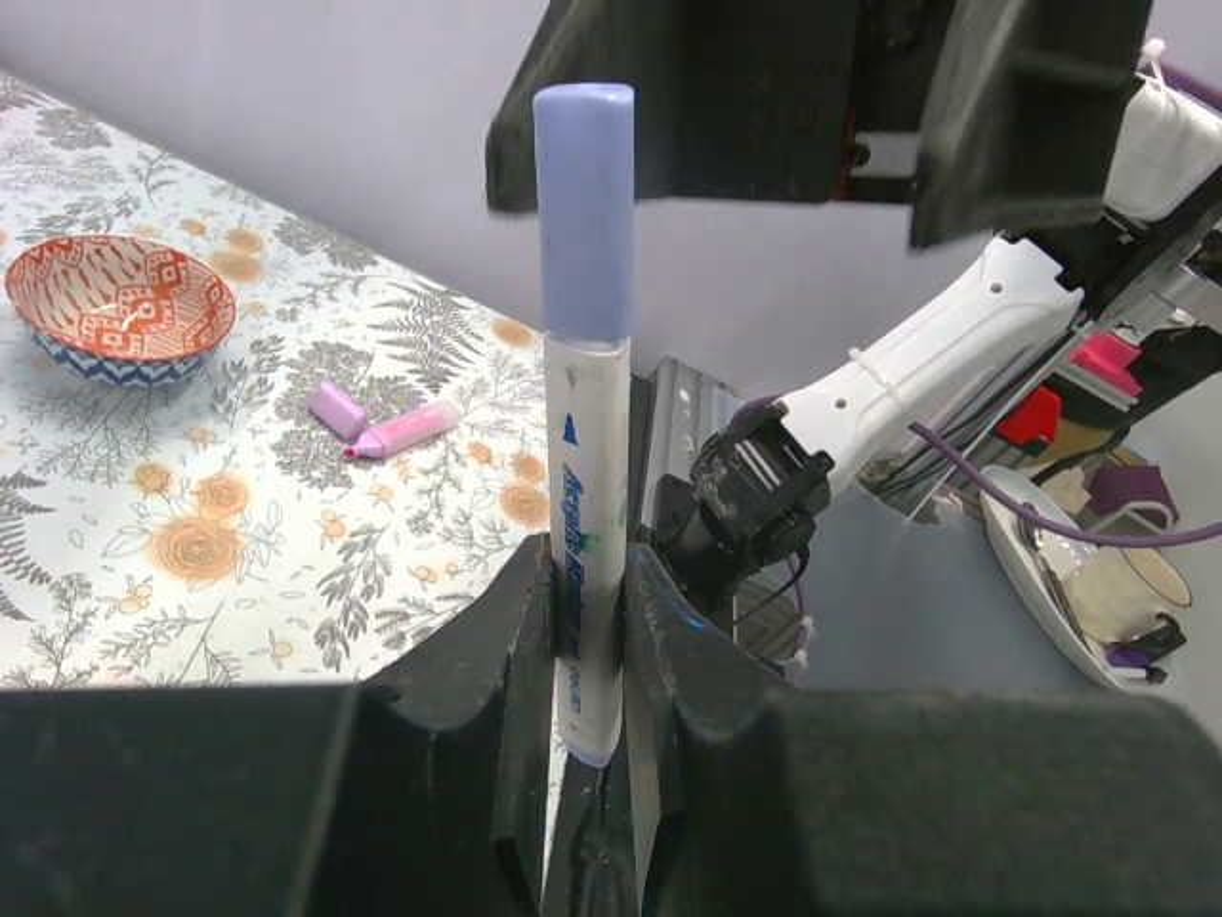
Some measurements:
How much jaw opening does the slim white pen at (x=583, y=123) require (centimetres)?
Around 1.1 cm across.
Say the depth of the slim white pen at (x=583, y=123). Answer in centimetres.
It's about 8.6 cm away.
